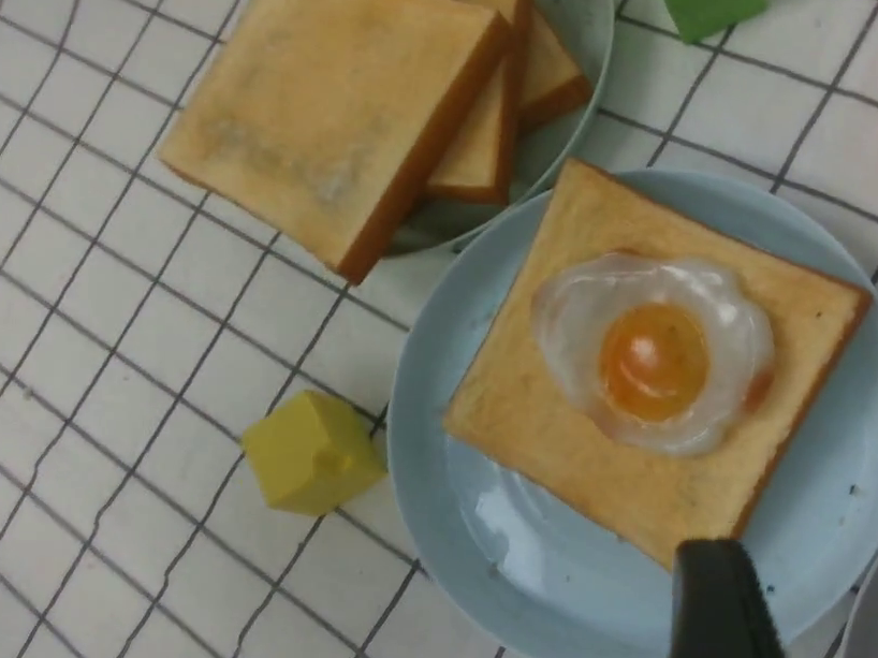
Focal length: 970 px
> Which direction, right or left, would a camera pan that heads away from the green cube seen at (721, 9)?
Left
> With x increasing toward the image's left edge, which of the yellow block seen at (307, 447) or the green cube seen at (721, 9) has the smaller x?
The green cube
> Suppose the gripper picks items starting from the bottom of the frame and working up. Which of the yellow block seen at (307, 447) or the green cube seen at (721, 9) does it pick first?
The yellow block
